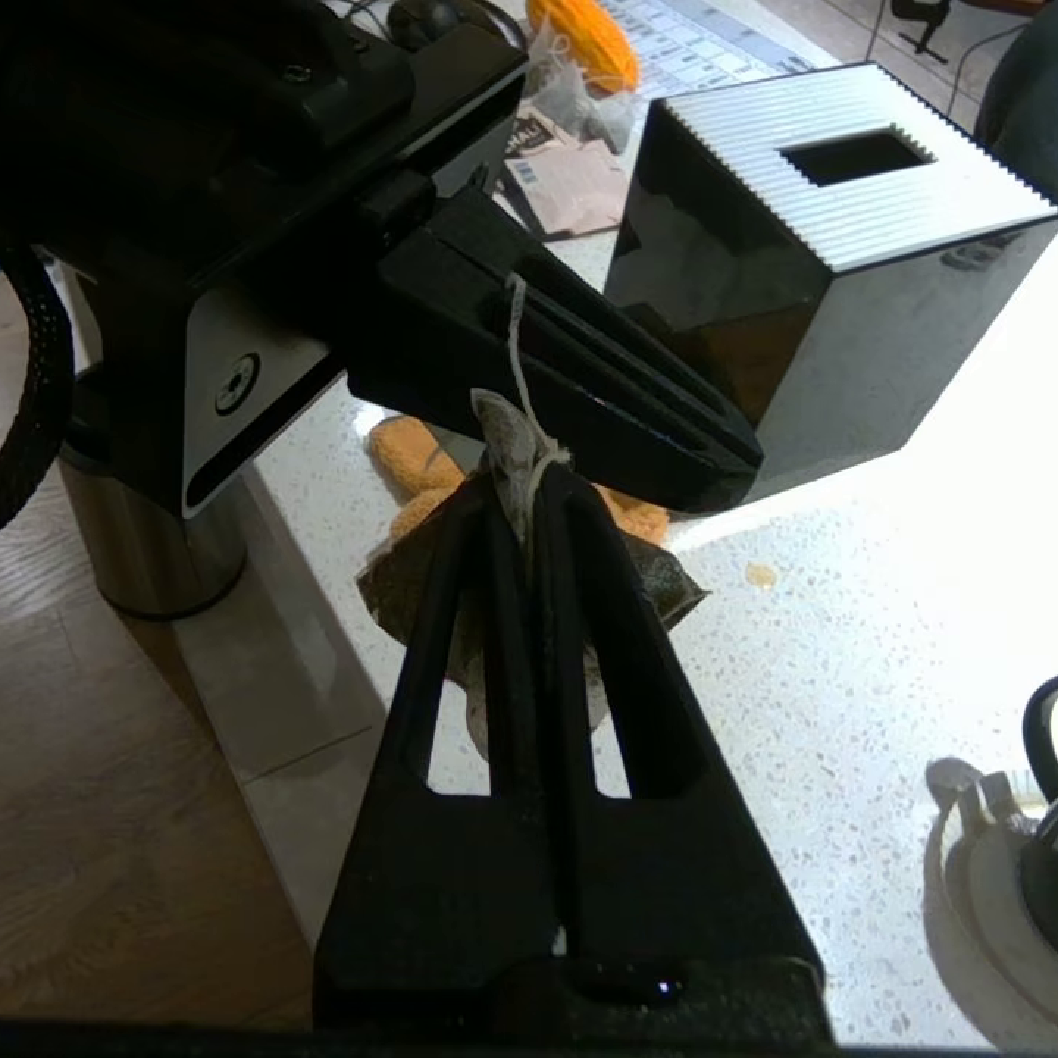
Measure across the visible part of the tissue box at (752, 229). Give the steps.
Physical size: about 19.2 cm
Edges: (642, 144), (948, 382)
Apparent size = sqrt((948 - 642)^2 + (382 - 144)^2) = 388 px
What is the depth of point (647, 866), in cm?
7.6
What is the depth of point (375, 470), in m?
0.482
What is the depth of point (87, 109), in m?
0.169
